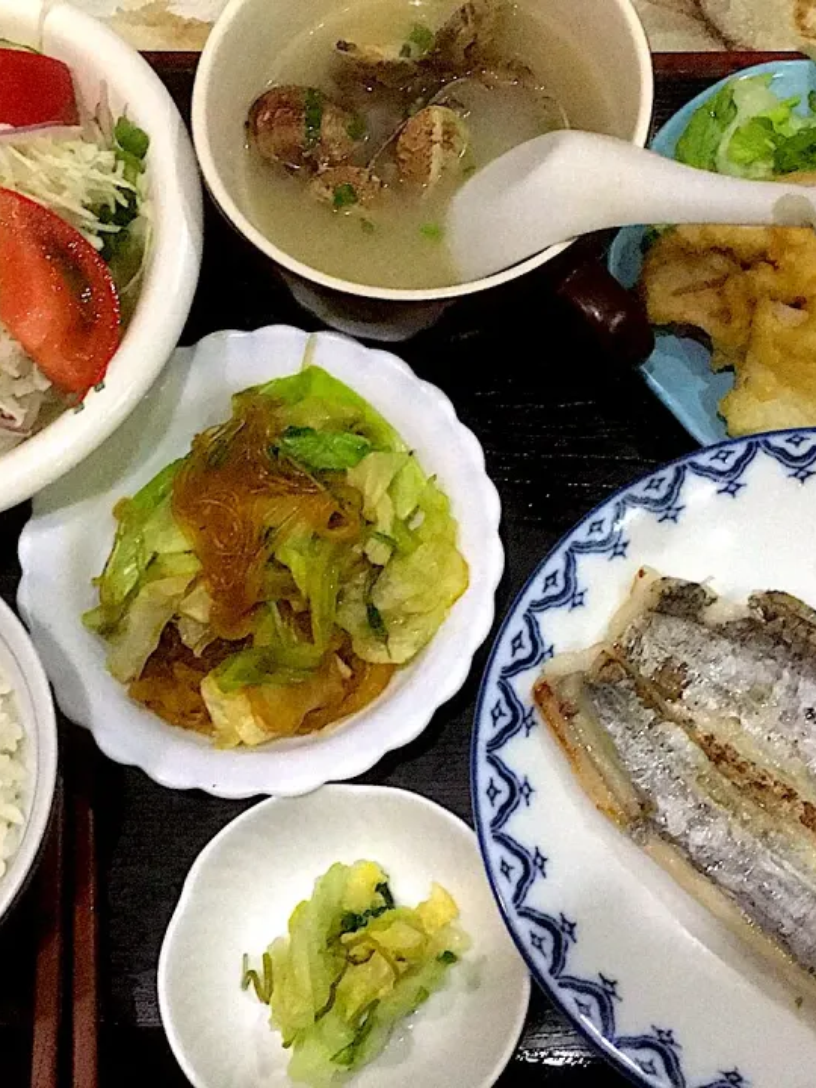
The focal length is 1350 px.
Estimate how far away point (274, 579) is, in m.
0.41
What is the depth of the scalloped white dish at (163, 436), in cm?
41.5
